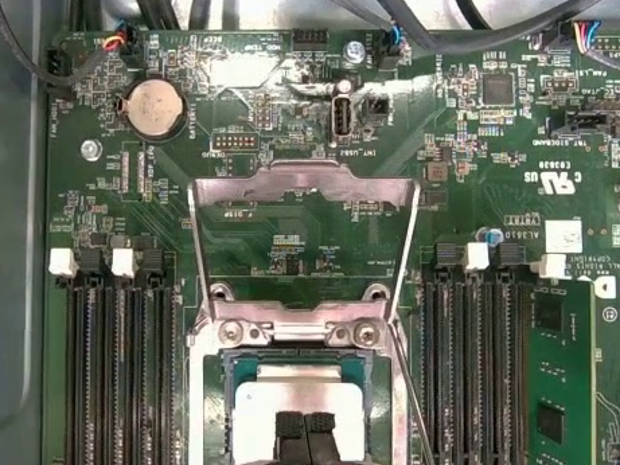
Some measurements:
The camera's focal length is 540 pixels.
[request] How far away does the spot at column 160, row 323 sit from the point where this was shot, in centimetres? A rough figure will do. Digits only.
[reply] 18
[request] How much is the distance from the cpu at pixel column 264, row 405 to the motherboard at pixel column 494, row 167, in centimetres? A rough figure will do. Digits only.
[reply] 12
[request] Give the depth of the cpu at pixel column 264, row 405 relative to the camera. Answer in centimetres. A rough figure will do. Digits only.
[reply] 18
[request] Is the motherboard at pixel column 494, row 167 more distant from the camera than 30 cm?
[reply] no
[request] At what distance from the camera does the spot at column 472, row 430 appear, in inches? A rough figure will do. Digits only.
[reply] 7
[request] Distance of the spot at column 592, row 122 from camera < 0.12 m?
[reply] no
